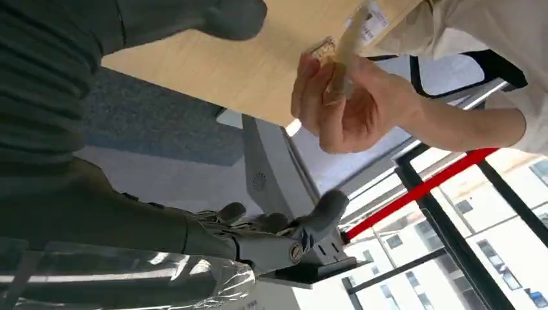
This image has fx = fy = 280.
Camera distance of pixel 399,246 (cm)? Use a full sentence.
Along the camera's viewing axis, pixel 399,246 is 322.5 centimetres out.
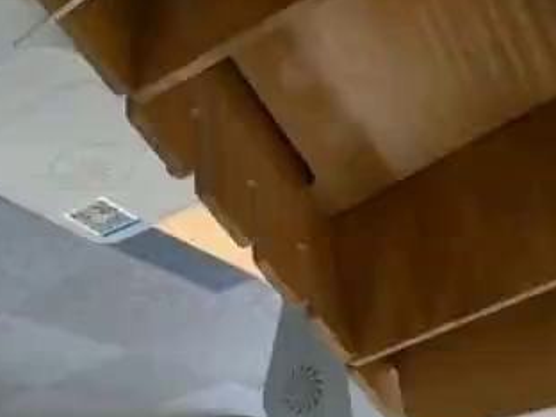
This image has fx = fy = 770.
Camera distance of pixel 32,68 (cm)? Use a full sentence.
Along the camera's viewing axis, pixel 32,68 is 24.3 centimetres out.
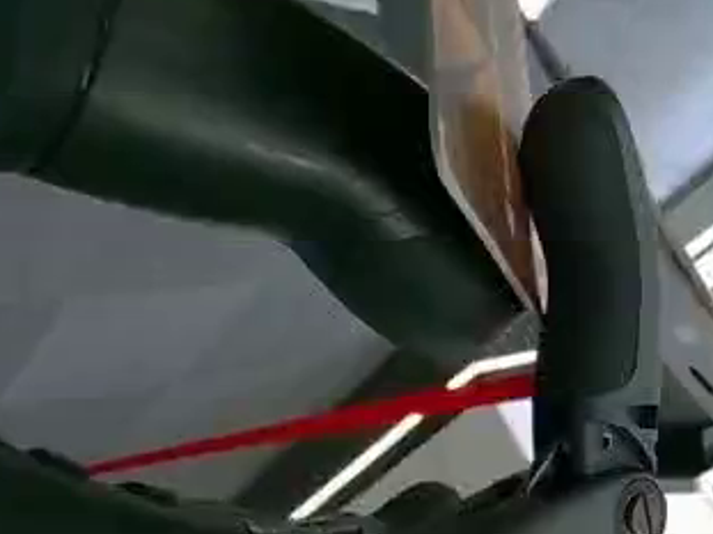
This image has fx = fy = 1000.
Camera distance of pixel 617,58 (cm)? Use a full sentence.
Along the camera's viewing axis, pixel 617,58 is 243.3 centimetres out.
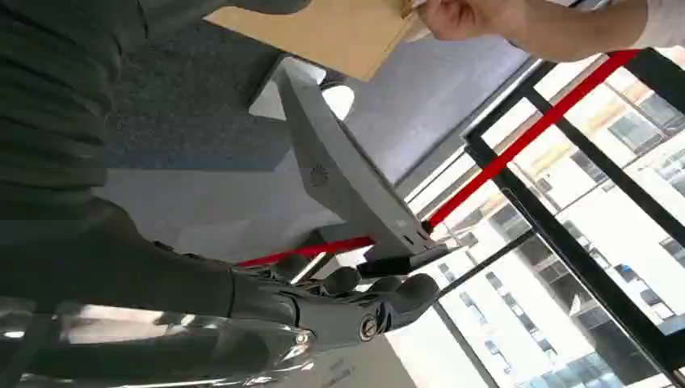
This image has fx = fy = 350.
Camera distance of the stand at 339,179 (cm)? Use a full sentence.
Along the camera's viewing axis, the stand at 339,179 is 132.1 centimetres out.
